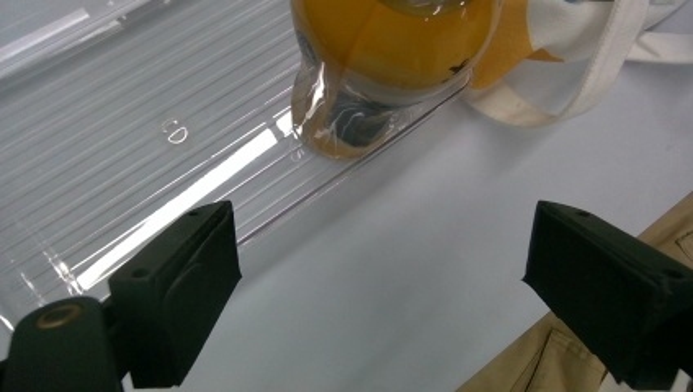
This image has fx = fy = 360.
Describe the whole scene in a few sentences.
Two black gripper fingers reach in over a pale grey surface. Behind them is a clear, ridged plastic tray or rack with a shiny orange-yellow item in clear wrapping at its edge, next to a white and orange fabric item with a pale strap. Some tan fabric with seams, which looks like clothing, shows at the lower right.

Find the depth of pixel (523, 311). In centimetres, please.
23.4

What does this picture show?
It shows a black two-fingered gripper open above a pale surface, near a clear ridged plastic tray and a shiny orange-yellow item in clear wrapping.

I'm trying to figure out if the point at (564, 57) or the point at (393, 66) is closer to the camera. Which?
point at (393, 66)

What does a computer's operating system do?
It manages the computer's hardware and lets other programs run on it.

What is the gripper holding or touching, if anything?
Nothing; it's open and empty.

